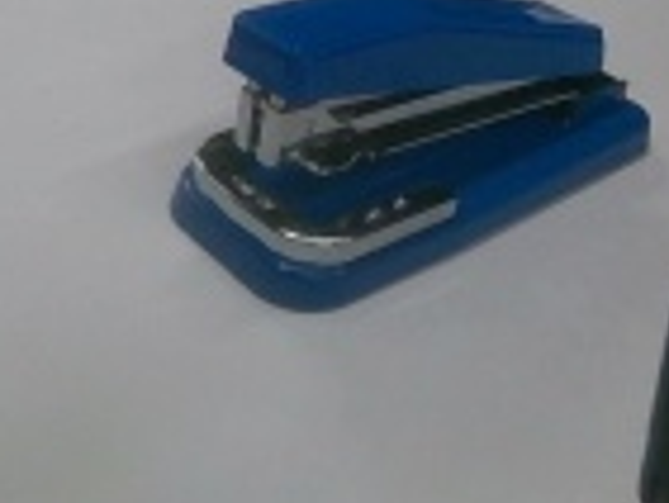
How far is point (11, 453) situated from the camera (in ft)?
0.632

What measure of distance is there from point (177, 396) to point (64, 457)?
0.094ft

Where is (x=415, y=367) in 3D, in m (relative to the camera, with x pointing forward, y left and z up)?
(0.231, -0.016, -0.025)

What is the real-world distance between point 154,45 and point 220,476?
179 mm

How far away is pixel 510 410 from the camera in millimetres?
226

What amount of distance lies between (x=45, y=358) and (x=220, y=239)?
0.176 ft

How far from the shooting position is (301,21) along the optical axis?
229mm

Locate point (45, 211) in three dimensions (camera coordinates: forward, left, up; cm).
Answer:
(25.6, 7.4, 1.0)

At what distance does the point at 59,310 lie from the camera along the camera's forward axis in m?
0.227

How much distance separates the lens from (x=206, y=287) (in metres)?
0.242

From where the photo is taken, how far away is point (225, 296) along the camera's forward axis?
240 mm

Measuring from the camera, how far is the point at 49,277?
23.5 cm

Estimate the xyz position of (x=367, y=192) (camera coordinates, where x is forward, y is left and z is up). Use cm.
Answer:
(25.3, -0.7, 1.4)

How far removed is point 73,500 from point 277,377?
54 millimetres

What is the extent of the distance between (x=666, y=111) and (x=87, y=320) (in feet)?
0.635

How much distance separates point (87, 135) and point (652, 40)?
19.5cm

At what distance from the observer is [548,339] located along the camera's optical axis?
24.5cm

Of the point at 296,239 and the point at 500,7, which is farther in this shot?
the point at 500,7

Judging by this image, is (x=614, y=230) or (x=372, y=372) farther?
(x=614, y=230)

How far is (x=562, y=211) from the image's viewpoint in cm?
28.7
